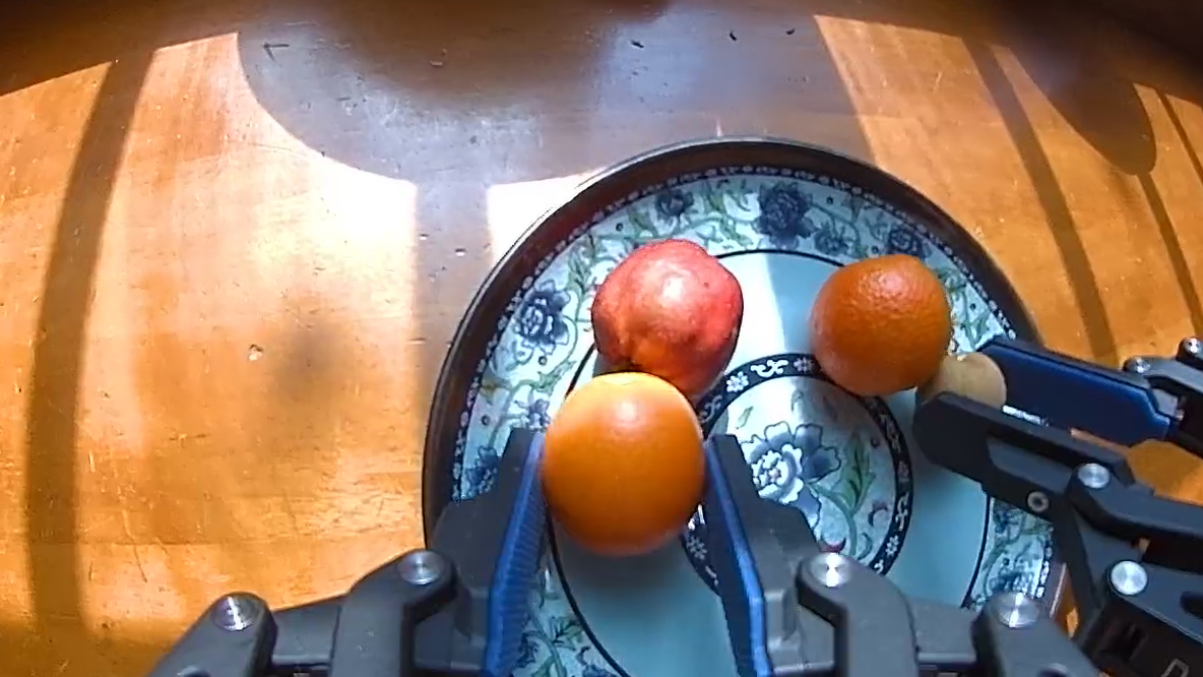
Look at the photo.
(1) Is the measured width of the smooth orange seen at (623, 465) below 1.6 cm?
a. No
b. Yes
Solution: a. No
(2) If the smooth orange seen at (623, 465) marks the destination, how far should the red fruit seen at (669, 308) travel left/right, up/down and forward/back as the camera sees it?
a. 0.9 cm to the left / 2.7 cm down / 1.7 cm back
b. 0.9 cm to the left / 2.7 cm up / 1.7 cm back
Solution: a. 0.9 cm to the left / 2.7 cm down / 1.7 cm back
